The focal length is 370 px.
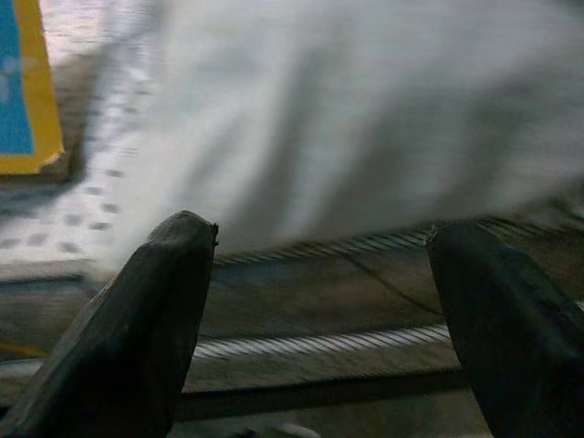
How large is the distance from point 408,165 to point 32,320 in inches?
8.76

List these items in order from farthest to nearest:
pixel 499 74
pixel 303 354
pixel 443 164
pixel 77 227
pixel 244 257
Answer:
pixel 303 354
pixel 77 227
pixel 244 257
pixel 443 164
pixel 499 74

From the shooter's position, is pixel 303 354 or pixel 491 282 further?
pixel 303 354

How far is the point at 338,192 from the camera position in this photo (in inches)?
6.01

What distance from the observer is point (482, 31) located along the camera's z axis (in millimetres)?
115

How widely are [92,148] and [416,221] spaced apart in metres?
0.216

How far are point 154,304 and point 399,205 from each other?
0.121 metres

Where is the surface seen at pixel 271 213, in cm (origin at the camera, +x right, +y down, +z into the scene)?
(-0.9, -0.1, 15.6)

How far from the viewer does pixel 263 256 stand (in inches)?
7.17

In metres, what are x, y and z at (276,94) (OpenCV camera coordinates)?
(-0.006, -0.044, 0.135)

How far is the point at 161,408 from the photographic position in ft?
0.222

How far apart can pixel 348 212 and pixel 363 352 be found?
140 mm

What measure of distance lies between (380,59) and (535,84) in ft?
0.163

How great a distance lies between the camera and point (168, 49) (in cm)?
15.9

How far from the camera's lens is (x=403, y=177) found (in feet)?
0.487

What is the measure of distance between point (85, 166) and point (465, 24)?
0.231 meters

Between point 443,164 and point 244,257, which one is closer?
point 443,164

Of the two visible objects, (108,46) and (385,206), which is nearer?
(385,206)

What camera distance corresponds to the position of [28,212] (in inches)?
8.86

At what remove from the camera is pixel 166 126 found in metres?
0.157

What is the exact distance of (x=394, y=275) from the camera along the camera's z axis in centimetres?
20.0

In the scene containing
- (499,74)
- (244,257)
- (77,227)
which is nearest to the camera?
(499,74)

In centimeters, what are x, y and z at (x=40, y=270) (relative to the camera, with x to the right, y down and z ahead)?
(-13.6, 2.9, 20.2)
